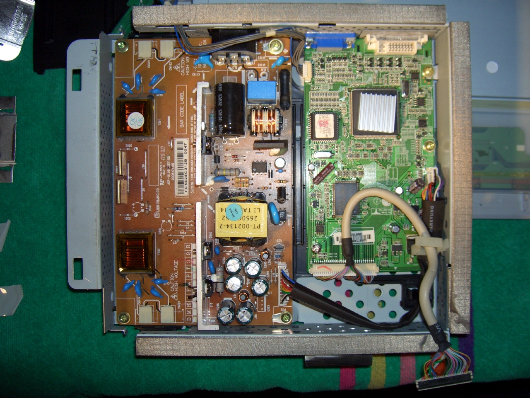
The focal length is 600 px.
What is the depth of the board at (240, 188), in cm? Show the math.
Edge pixels: (172, 37), (172, 325)
Actual size ≈ 17.3 cm
Size in pixels = 325 − 37 = 288 px
Distance = focal length × actual size / size in pixels = 600 × 17.3 / 288 = 36.0 cm
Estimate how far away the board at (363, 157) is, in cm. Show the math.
Edge pixels: (363, 39), (363, 273)
Actual size ≈ 14.3 cm
Size in pixels = 273 − 39 = 234 px
Distance = focal length × actual size / size in pixels = 600 × 14.3 / 234 = 36.7 cm
